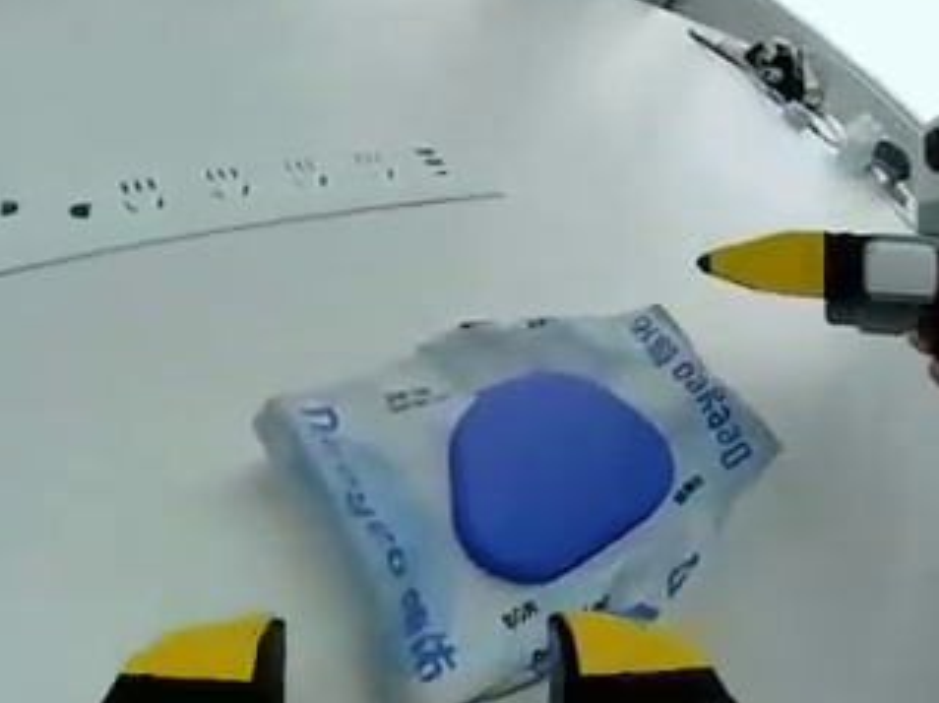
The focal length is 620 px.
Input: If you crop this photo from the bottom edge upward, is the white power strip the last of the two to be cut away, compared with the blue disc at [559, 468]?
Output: yes
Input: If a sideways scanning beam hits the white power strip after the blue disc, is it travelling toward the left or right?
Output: left
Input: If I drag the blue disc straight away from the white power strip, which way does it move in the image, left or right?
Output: right
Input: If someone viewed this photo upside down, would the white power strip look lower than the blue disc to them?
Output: yes
